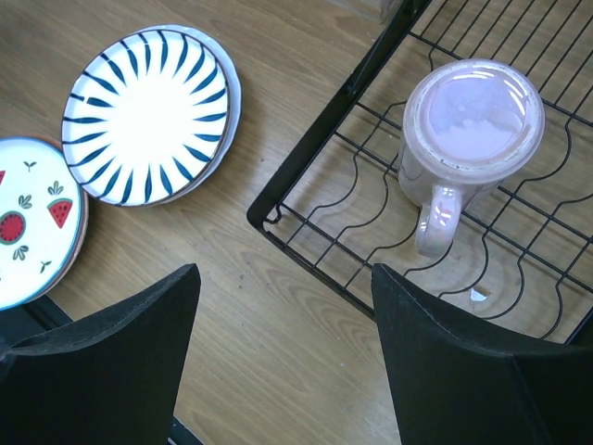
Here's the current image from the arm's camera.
Reading the camera's view from left to right, is the gripper reached before the mug?
Answer:
yes
Of the gripper's right or left sides in the wrist camera view, which one lacks the mug?
Answer:
left
